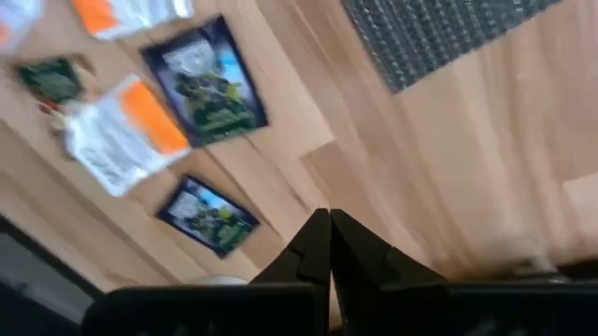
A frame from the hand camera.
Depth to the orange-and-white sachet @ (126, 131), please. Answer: About 223 mm.
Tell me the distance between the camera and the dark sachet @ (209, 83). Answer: About 202 mm.
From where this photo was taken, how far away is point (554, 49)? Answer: About 180 mm.
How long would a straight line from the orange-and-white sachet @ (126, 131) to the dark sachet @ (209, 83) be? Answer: About 77 mm.
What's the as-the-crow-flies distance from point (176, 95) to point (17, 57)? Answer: About 112 mm.
